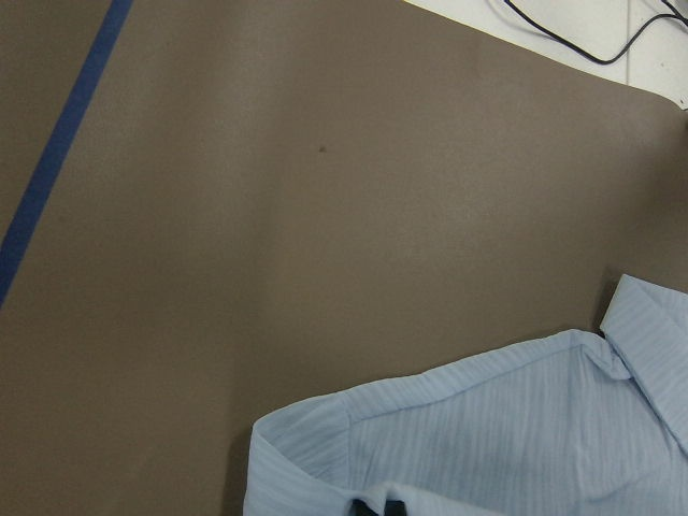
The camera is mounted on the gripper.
* **camera depth of the spot at pixel (444, 496):** 237 millimetres
* **depth separation the spot at pixel (313, 440) to the spot at pixel (543, 163):** 78 millimetres
* **3D distance between the spot at pixel (440, 125) and the spot at pixel (445, 251):** 77 millimetres
* **lens-to-spot at pixel (440, 125) distance:** 294 millimetres
* **the spot at pixel (313, 440) ↔ the spot at pixel (242, 319) distance:** 64 millimetres
* **3D distance between the spot at pixel (484, 270) and the spot at pixel (543, 163):** 84 millimetres
* **viewer distance to the spot at pixel (242, 319):** 235 millimetres
* **lens-to-spot at pixel (445, 251) distance:** 273 millimetres
